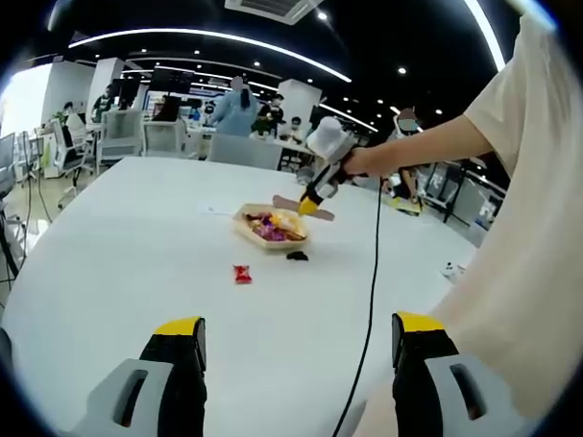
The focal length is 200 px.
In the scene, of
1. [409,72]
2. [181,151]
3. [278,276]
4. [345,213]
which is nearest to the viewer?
[278,276]

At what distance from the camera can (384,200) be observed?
54.05 inches

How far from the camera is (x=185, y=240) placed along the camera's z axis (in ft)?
1.303

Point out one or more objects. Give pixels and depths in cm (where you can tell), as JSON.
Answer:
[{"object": "container", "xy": [273, 227], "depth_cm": 50.4}, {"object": "red candy", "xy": [240, 272], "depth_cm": 35.6}, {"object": "black cable", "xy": [374, 279]}]

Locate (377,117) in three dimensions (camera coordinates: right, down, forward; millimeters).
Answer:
(2526, -2980, 5078)

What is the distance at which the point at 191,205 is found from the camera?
0.542 meters

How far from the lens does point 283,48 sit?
3028 mm

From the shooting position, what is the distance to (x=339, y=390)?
19.5 cm

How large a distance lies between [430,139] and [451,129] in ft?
0.151

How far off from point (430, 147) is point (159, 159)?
3.606 ft

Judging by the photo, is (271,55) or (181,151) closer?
(181,151)

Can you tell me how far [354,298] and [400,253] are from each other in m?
0.367

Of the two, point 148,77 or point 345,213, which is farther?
point 148,77

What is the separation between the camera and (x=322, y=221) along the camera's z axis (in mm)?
700

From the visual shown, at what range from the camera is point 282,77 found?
15.839ft

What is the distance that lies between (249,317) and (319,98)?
6121mm

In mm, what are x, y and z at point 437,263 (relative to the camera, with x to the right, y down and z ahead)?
(586, 179, 650)

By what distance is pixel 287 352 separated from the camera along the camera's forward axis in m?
0.240
